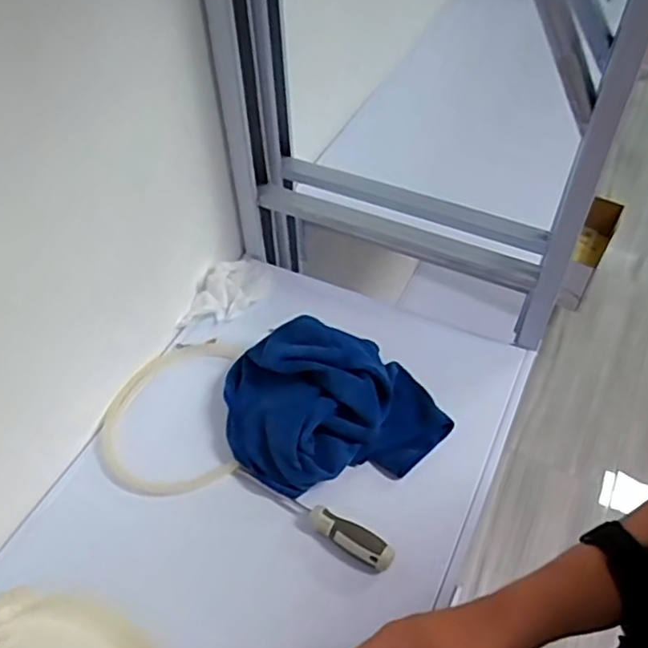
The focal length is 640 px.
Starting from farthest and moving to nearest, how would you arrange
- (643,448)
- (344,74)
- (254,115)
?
(643,448) > (344,74) > (254,115)

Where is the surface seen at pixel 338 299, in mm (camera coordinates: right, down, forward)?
(19, -31, 821)

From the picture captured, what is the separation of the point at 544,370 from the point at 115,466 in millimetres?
1683

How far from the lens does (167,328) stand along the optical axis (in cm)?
81.7

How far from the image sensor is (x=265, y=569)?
0.60m

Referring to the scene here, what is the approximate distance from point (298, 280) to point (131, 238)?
212 mm

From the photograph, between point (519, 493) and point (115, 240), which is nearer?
point (115, 240)

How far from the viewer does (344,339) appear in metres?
0.66

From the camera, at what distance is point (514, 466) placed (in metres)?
1.72

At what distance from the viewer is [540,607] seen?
422 millimetres

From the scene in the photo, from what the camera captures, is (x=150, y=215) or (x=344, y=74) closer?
(x=150, y=215)

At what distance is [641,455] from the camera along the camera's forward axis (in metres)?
2.16

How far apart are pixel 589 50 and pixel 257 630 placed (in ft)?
1.95

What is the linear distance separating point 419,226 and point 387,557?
393 millimetres

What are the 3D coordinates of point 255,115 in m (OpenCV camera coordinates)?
(-0.079, -0.241, 0.753)

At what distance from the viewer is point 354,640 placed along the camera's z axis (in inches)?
21.77

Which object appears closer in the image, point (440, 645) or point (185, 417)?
point (440, 645)

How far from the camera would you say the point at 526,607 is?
422 millimetres

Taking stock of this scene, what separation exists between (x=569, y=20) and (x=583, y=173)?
0.469 ft

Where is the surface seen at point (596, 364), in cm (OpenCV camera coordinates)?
(89.7, 13.4, 205.9)

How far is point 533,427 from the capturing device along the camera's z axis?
2099 millimetres

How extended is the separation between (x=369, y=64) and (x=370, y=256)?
405 millimetres

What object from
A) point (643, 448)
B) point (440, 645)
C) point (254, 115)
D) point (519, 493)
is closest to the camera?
point (440, 645)
